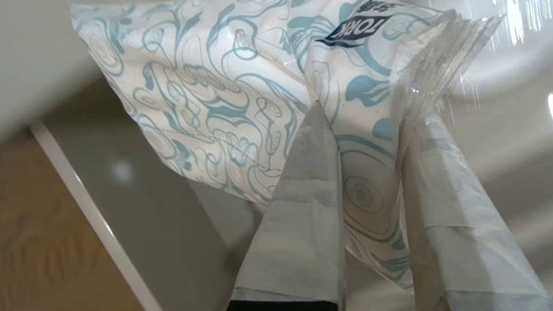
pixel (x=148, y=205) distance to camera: 48.2 cm
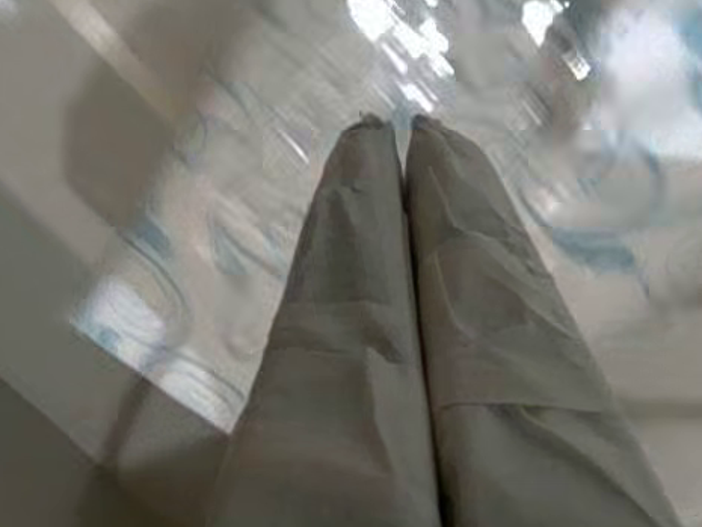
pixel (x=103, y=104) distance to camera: 22.9 cm
